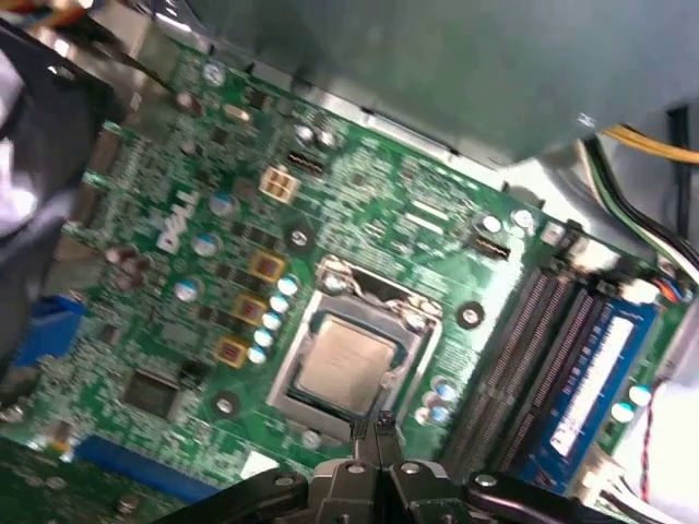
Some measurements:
need distance the blue label @ (595, 377) to the cpu @ (344, 365)
[cm] Round it.
approximately 9 centimetres

Is the cpu @ (344, 365) out past 40 centimetres from the camera?
no

27 centimetres: is the motherboard @ (197, 273) farther than that from the camera?
no

Say the depth of the blue label @ (595, 377). [cm] Round it.
approximately 16 centimetres

Identify whichever of the spot at pixel (84, 46) and the spot at pixel (474, 333) lies farther from the camera.
the spot at pixel (474, 333)

